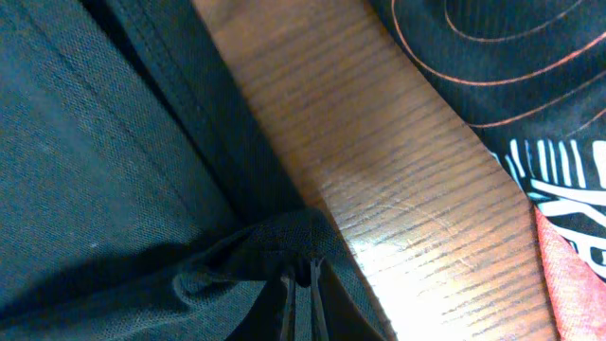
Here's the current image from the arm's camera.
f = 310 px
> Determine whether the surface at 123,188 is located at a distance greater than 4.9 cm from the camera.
Yes.
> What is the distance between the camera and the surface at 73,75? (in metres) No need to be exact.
0.10 m.
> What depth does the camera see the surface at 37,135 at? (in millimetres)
107 mm.
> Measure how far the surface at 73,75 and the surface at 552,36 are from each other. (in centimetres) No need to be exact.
14 cm.
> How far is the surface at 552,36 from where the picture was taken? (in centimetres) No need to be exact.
8 cm.
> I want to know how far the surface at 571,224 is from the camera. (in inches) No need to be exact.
4 in.
